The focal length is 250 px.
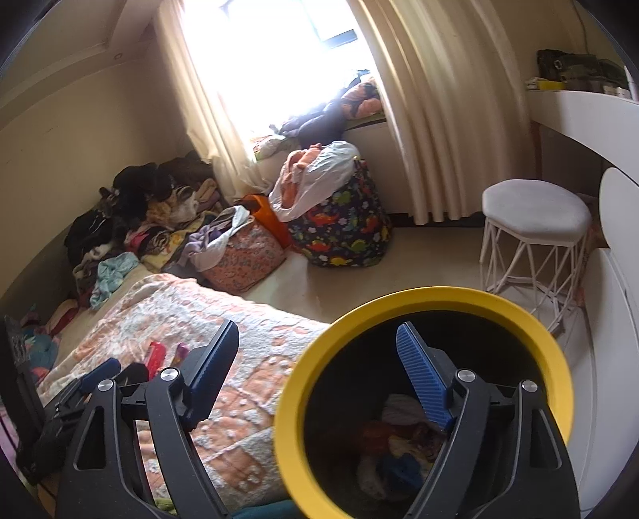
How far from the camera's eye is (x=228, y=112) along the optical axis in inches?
55.89

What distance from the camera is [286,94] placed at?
1.751 meters

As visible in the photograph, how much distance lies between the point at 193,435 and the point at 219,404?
0.058m

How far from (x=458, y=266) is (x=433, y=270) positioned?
0.123m

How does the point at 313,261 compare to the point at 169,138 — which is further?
the point at 169,138

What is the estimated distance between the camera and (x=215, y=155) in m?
1.719

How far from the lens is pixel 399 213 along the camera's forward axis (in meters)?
1.356

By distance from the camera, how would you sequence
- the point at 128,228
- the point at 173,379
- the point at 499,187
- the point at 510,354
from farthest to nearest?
the point at 128,228, the point at 499,187, the point at 510,354, the point at 173,379

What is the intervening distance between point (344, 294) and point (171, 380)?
1.107m

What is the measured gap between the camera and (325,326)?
0.354 meters

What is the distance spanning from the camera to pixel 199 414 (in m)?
0.070

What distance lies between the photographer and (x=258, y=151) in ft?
5.386

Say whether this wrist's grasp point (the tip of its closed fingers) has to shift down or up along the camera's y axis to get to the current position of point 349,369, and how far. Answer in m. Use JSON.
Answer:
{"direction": "down", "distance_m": 0.082}

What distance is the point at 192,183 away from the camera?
5.390ft

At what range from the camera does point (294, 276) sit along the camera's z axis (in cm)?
144.2

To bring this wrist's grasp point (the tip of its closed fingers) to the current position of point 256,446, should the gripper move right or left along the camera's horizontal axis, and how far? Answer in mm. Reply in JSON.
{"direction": "left", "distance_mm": 67}

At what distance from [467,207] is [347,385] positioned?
3.780 feet

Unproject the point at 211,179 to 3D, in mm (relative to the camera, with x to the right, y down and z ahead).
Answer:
(-851, -653, 1744)

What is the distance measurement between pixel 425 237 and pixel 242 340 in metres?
1.197

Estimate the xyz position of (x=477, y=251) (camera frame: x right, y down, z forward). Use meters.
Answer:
(0.779, -0.050, 1.017)

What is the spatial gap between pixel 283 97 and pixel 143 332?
2082mm

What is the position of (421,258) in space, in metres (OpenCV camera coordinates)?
(0.515, -0.019, 1.148)

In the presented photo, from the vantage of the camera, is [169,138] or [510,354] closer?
[510,354]

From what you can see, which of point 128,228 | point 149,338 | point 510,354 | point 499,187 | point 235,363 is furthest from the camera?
point 128,228

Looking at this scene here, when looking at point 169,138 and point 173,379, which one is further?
point 169,138

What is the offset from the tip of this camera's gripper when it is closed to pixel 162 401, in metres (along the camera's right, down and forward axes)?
(-0.053, 0.010, -0.069)

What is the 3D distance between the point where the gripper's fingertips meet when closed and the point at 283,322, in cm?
24.5
